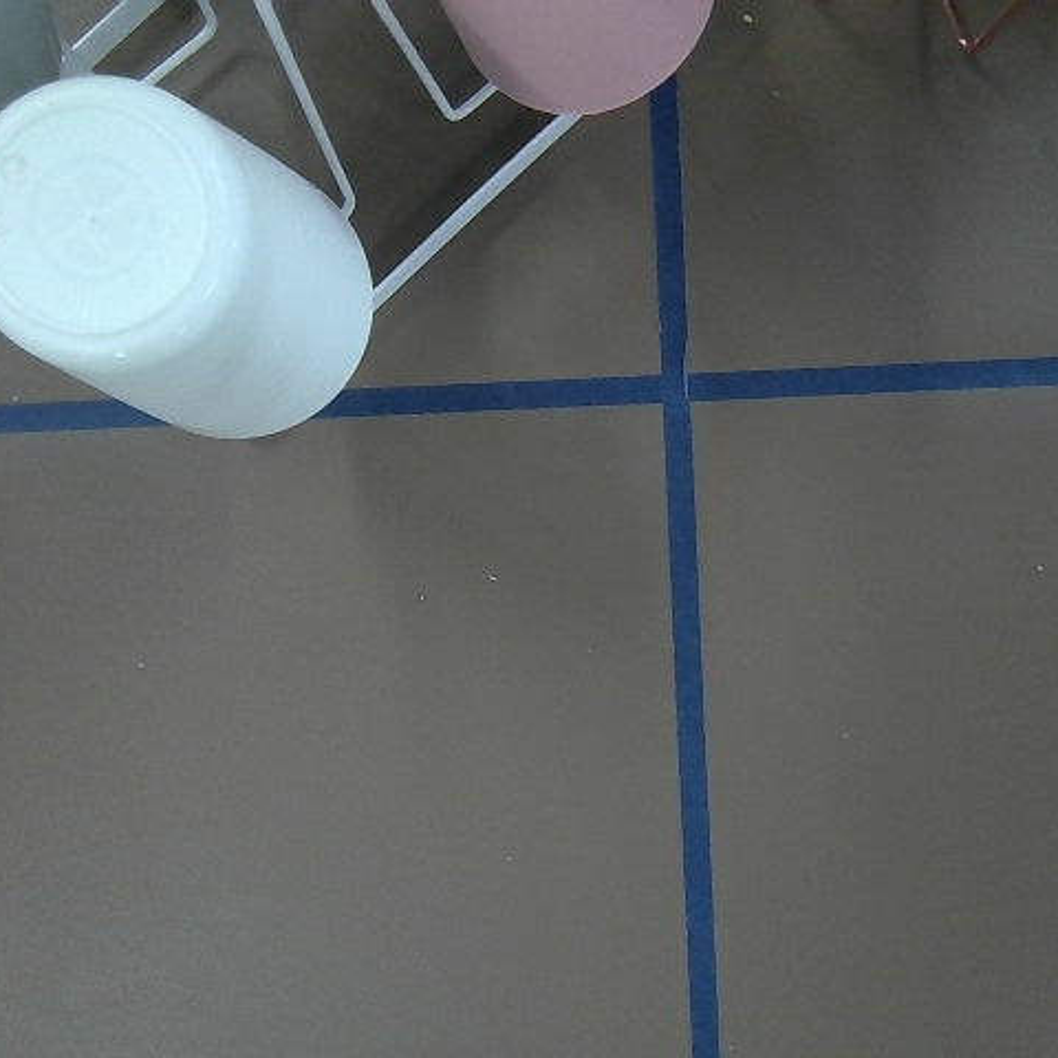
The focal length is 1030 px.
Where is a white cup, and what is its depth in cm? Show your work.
Pixel: (139, 247)
Edge pixels: (93, 384), (233, 132)
Size in pixels = sqrt((233 - 93)^2 + (384 - 132)^2) = 288 px
Real size ≈ 5.7 cm
Distance from the camera = focal length * real size / size in pixels = 1030 * 5.7 / 288 = 20.4 cm
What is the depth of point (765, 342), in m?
0.354
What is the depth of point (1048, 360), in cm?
35.6
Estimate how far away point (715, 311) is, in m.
0.354
